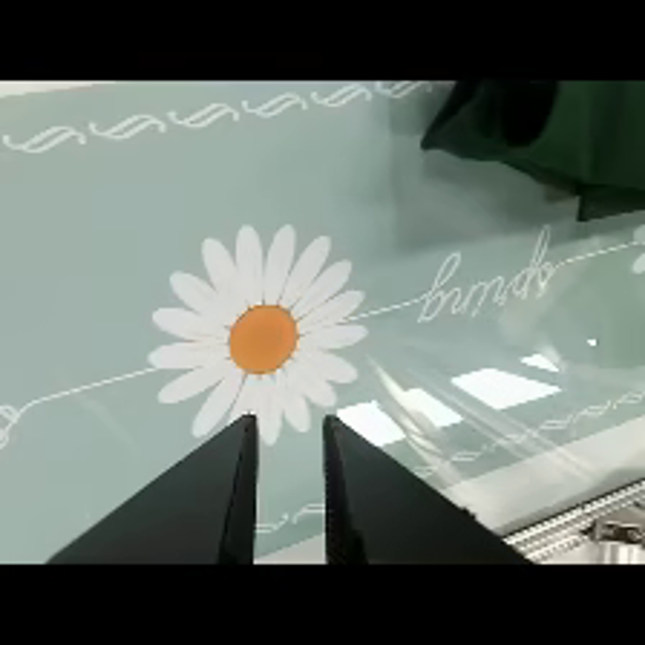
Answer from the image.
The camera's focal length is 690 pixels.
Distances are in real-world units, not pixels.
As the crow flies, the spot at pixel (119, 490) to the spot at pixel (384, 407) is 0.16 m.
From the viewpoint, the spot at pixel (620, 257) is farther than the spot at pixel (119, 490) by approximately 0.09 m.
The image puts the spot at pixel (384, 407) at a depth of 0.41 m.
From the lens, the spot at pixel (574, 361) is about 0.46 m away.
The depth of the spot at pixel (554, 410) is 0.46 m.
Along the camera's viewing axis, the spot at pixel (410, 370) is 0.41 m out.
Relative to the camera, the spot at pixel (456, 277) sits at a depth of 0.40 m.
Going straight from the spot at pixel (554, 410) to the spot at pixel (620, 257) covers 0.11 m.
